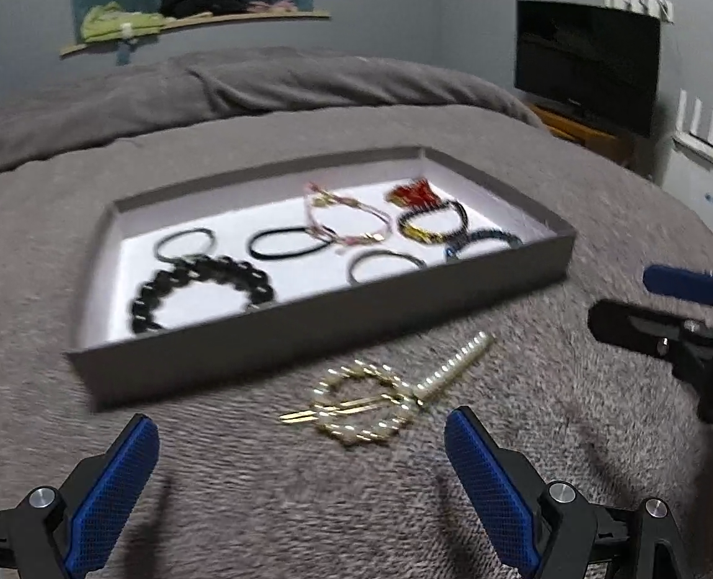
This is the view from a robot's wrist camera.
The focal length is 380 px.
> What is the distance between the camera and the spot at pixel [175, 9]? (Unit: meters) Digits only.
1.604
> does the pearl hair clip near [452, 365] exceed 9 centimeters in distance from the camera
Yes
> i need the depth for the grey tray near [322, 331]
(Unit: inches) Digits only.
6.4
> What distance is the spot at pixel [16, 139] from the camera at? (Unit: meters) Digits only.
0.538
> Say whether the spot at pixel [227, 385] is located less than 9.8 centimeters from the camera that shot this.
No
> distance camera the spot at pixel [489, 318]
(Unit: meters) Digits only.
0.196
